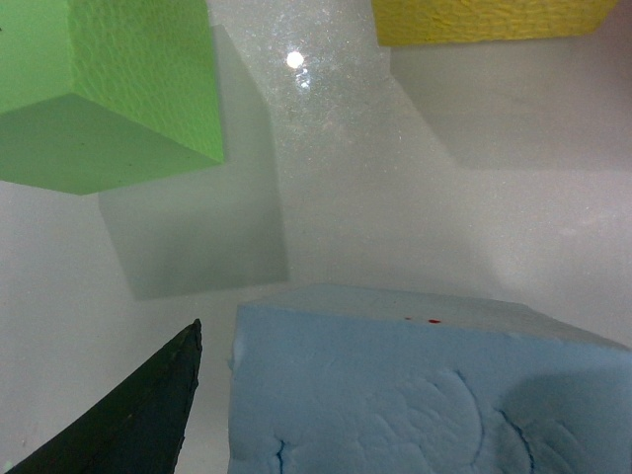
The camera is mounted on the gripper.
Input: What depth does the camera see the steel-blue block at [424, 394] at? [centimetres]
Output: Roughly 6.3 centimetres
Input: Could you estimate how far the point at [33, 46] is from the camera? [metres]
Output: Roughly 0.082 metres
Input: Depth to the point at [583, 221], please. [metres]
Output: Roughly 0.116 metres
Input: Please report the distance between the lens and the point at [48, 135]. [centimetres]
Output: Roughly 9.5 centimetres
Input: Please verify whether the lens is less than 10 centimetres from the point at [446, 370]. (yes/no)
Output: Yes
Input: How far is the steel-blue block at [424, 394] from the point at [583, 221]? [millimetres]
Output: Roughly 87 millimetres
